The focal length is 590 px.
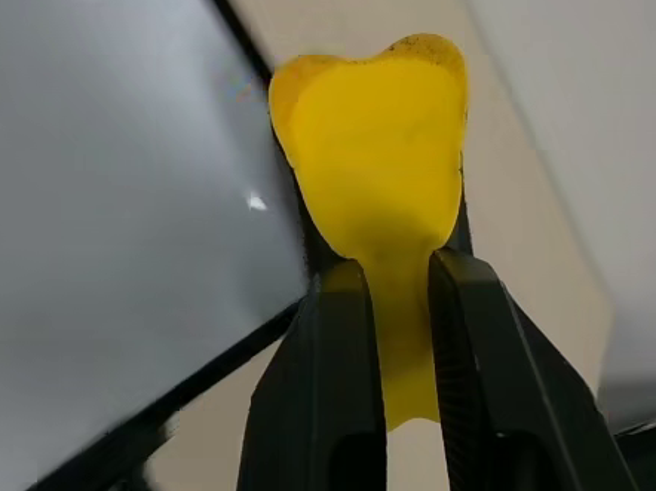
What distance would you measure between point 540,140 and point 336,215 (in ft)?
1.448

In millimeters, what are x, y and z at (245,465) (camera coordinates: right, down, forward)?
(-9, 23, 63)

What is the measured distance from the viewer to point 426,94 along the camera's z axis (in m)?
0.101

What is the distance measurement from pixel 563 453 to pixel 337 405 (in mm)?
24

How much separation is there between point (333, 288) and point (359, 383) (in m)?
0.018

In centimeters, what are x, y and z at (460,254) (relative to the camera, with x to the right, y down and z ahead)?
(2.1, 0.1, 9.1)

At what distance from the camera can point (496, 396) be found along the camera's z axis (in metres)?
0.065

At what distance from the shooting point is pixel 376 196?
0.096 metres

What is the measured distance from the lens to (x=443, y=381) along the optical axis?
0.087 metres

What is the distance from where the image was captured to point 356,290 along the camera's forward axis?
0.081 m

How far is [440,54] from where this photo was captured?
0.343 feet

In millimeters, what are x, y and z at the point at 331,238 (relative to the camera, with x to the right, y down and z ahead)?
(1, -1, 98)

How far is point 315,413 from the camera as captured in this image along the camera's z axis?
6.4cm

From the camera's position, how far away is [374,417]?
6.4 centimetres

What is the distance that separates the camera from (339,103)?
0.327ft
